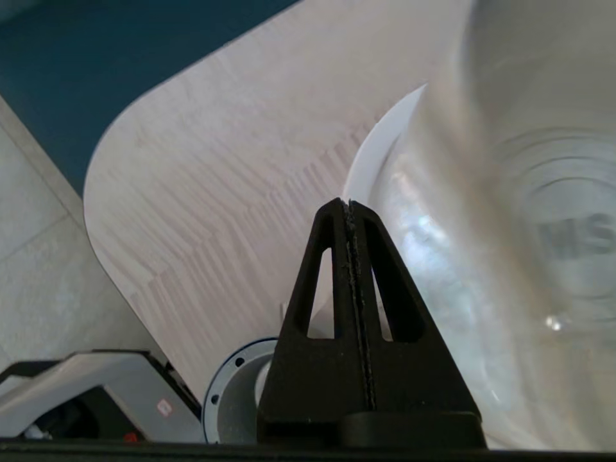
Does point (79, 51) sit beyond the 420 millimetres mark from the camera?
Yep.
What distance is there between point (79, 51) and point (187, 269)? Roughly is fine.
686 millimetres.
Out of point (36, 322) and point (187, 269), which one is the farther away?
Point (36, 322).
